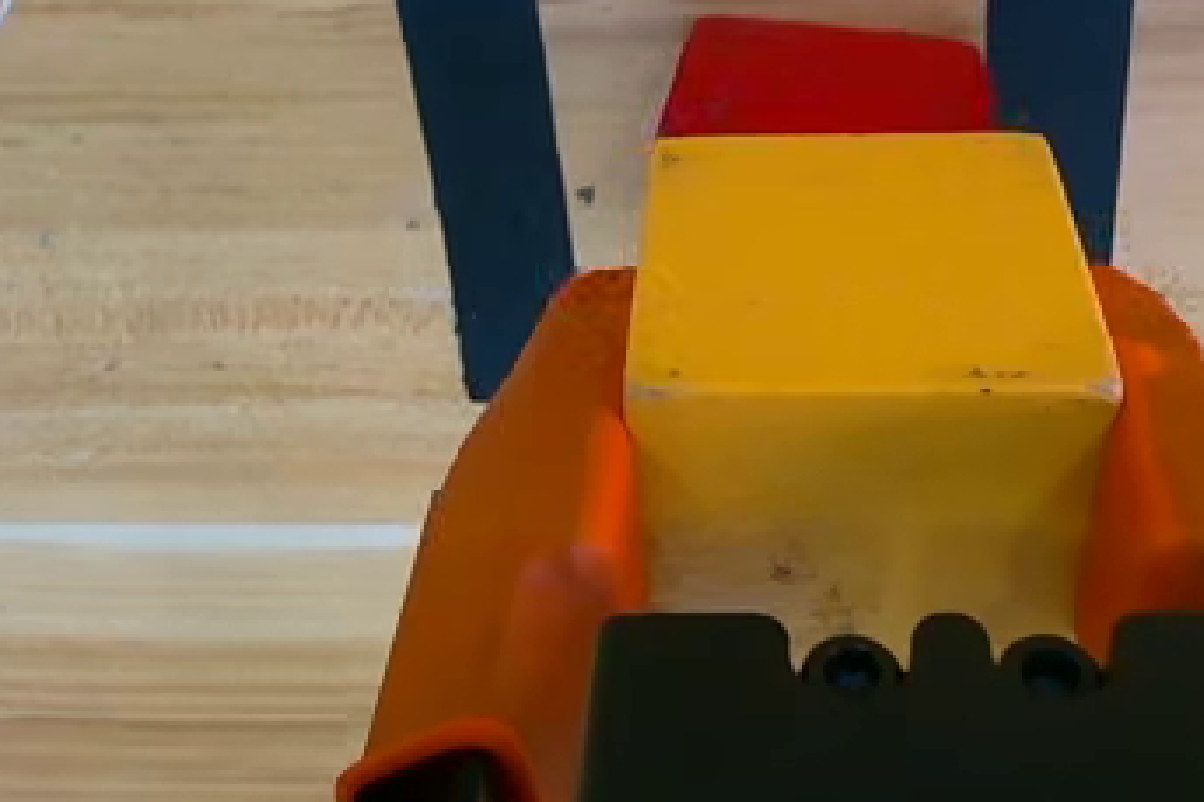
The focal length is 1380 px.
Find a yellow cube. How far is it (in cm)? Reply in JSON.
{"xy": [869, 376], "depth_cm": 11.8}
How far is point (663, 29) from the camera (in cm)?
19.1
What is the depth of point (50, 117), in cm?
20.2
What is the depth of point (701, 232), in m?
0.13
